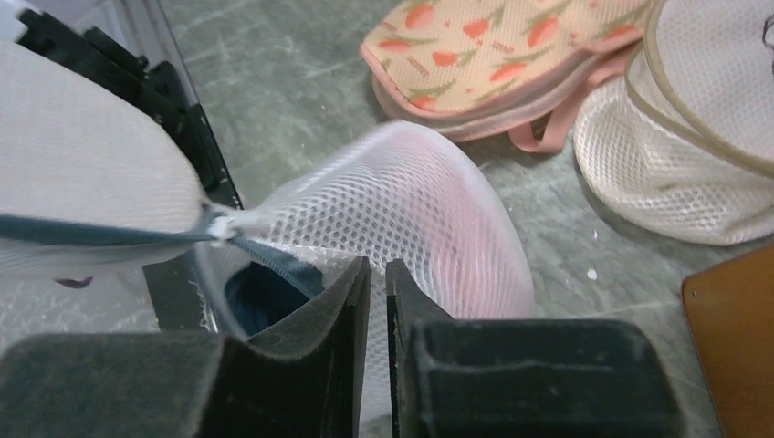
Question: Estimate the left/right move needed to align the gripper with the laundry bag seen at (675, 128). Use inches.
Answer: Right by 6.8 inches

Question: Teleop check — nudging the hand 2 inches forward, would it still be short of the laundry bag seen at (675, 128)? Return a boolean.
Answer: True

